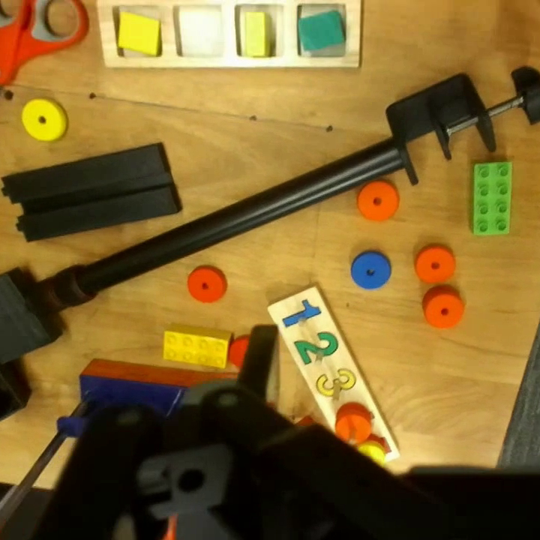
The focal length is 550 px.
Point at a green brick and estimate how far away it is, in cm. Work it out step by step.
Location: (490, 198)
Edges: (489, 235), (492, 162)
Apparent size = sqrt((492 - 489)^2 + (235 - 162)^2) = 73 px
True size: about 6.4 cm
Depth = focal length * true size / apparent size = 550 * 6.4 / 73 = 48.2 cm
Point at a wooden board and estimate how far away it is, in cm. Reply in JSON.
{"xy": [325, 367], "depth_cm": 56.0}
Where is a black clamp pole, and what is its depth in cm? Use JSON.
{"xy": [247, 214], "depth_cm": 47.7}
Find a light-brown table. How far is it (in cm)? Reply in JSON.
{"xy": [442, 404], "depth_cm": 57.9}
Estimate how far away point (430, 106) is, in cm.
44.4
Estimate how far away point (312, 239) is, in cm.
52.3
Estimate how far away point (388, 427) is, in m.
0.59
